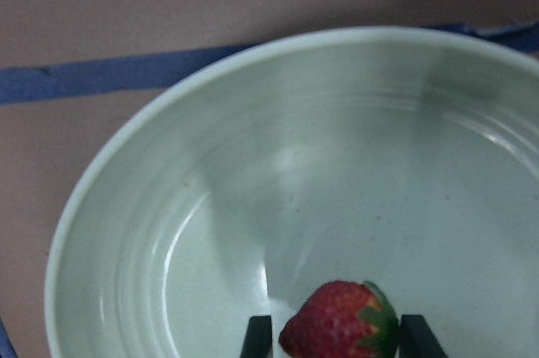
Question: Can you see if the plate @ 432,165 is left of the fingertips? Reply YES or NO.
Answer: NO

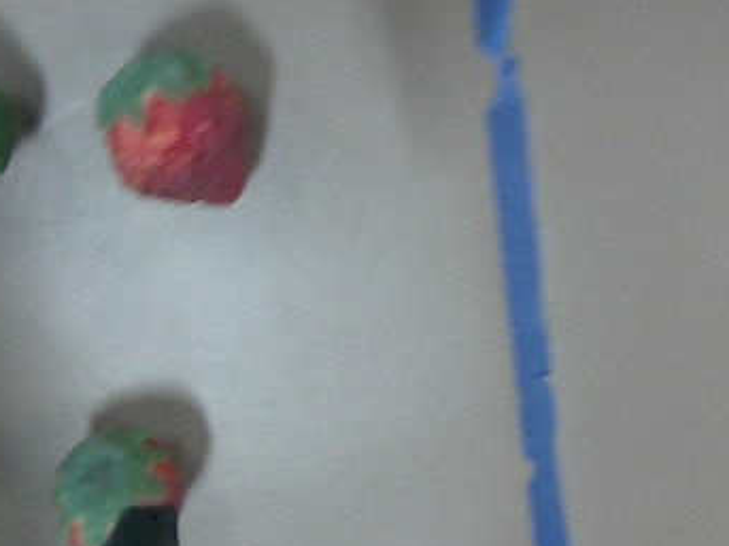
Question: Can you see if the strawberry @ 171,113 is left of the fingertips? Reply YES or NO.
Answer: YES

